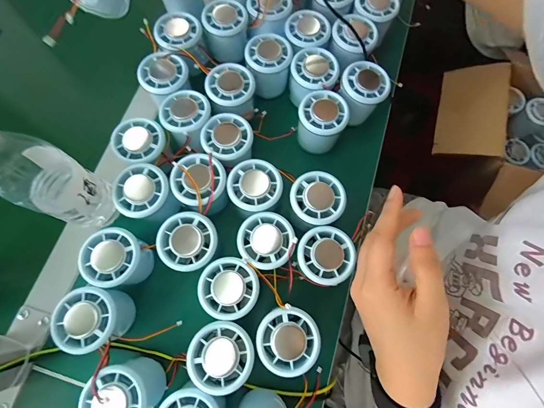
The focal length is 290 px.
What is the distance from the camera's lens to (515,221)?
0.243 meters

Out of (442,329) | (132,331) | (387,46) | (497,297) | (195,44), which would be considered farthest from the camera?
(387,46)

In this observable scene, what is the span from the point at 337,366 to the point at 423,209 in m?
0.290

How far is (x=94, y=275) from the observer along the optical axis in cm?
28.0

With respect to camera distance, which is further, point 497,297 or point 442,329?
point 497,297

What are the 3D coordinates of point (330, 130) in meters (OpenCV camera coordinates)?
(0.065, -0.083, 0.330)

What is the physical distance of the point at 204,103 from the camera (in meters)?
0.334

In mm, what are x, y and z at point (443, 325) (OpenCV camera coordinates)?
(123, 87, 212)

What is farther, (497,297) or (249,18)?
(249,18)

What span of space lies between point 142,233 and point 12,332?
16.1cm

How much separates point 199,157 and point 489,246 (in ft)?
0.952

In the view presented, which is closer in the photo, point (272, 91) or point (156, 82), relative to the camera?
point (156, 82)

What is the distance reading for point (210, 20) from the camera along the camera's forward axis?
374 millimetres

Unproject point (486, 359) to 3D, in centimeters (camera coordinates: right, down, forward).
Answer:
(17.4, 12.6, 23.9)

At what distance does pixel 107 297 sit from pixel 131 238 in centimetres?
5.8

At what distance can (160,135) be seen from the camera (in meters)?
0.327

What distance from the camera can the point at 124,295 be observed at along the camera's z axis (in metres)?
0.324

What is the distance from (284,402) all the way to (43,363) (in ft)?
0.830

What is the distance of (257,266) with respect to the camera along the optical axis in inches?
11.34

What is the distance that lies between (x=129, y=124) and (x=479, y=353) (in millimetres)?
405

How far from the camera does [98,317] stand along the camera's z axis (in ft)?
0.880

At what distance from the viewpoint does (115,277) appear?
28.1 centimetres

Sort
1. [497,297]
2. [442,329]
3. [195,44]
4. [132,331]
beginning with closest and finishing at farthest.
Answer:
[442,329]
[497,297]
[132,331]
[195,44]
